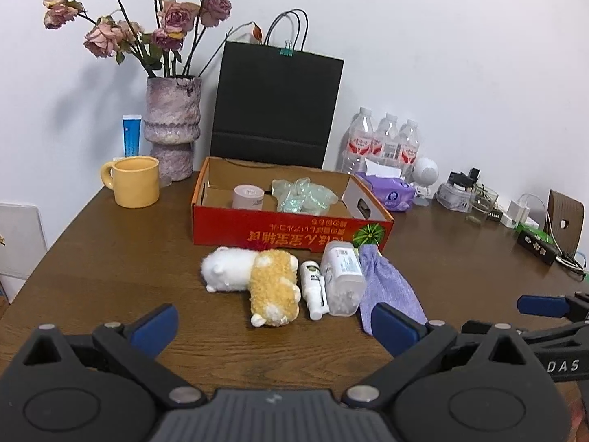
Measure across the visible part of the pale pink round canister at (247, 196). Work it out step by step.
True size ≈ 5.3 cm
Endpoints: (233, 195), (263, 198)
Size in pixels = √((263 − 233)² + (198 − 195)²) = 30 px
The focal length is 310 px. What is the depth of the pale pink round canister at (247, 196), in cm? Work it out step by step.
Distance = focal length × true size ÷ size in pixels = 310 × 5.3 ÷ 30 = 54.8 cm
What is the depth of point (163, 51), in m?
0.503
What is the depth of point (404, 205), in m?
0.711
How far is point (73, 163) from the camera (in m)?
0.719
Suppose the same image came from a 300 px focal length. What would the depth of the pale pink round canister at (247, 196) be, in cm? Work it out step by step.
Distance = focal length × true size ÷ size in pixels = 300 × 5.3 ÷ 30 = 53.0 cm
